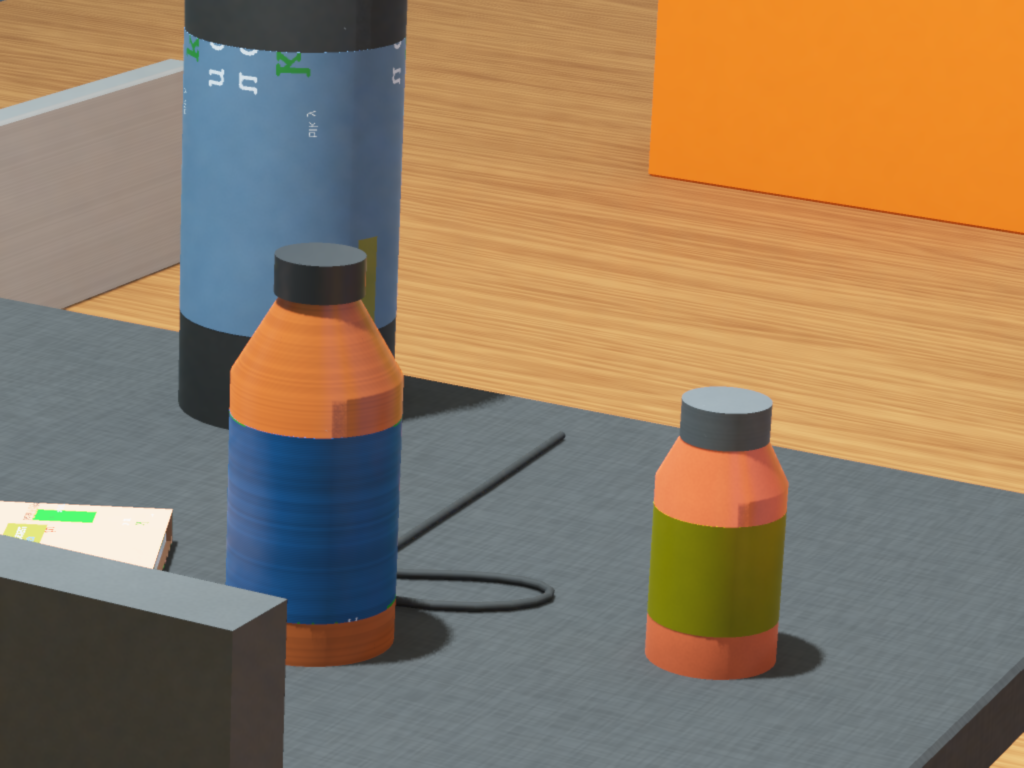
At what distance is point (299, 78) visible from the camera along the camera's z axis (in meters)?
1.313

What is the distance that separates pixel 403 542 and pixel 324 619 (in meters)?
0.122

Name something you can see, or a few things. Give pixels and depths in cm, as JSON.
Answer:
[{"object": "bottle", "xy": [718, 540], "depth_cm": 111.2}]

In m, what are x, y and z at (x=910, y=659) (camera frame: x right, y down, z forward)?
(0.135, 0.093, 1.152)

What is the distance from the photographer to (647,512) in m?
1.286

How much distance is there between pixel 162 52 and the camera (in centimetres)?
510.2

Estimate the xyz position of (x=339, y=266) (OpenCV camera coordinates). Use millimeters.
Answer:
(-56, -38, 1097)

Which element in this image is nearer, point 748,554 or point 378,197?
point 748,554

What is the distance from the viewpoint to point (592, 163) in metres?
4.532

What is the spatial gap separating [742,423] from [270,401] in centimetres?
15.3

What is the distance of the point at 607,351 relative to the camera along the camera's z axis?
145.04 inches

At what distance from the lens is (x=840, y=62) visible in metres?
4.313

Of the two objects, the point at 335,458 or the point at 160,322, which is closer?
the point at 335,458

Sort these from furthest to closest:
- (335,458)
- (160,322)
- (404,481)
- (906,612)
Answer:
(160,322) > (404,481) > (906,612) > (335,458)

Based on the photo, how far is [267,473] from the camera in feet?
3.628

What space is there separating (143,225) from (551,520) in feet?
8.635

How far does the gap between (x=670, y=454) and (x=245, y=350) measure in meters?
0.144

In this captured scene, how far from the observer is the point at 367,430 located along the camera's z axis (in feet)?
3.623
